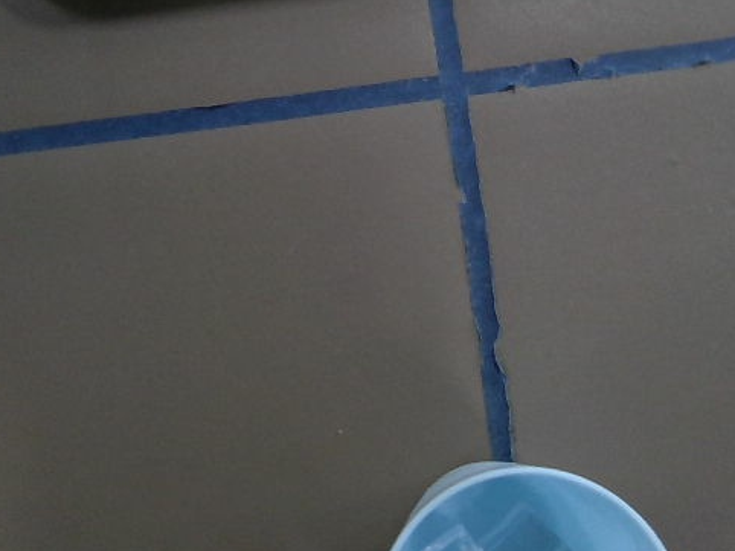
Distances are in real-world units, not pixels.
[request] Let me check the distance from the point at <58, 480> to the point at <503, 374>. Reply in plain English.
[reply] roughly 17.0 centimeters
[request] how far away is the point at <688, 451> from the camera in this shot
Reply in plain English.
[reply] 25.6 centimeters, roughly.
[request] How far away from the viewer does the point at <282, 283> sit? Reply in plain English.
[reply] The point at <282, 283> sits about 26.9 centimeters away.
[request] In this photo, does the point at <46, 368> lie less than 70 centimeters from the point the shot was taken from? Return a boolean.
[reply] True
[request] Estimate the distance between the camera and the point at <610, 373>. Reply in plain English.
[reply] Approximately 26.0 centimeters.
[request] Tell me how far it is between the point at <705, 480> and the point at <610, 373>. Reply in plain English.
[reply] Roughly 5.0 centimeters.
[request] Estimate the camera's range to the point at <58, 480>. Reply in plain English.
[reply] Maybe 26.4 centimeters.
